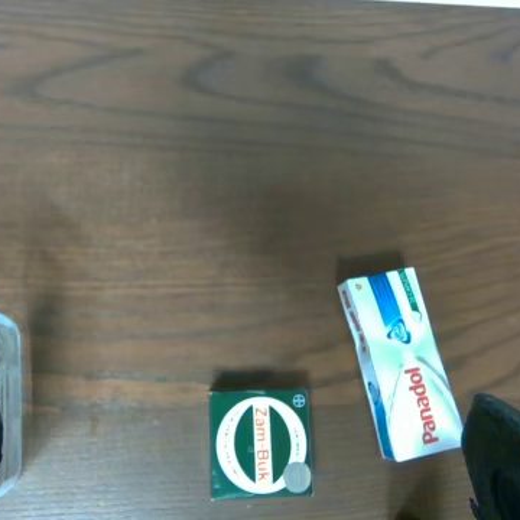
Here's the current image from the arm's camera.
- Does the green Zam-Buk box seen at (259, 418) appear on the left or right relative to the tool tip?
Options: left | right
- right
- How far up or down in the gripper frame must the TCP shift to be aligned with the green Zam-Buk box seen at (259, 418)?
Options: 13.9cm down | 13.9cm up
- 13.9cm down
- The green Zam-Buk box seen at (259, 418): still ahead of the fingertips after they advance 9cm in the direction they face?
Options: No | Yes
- Yes
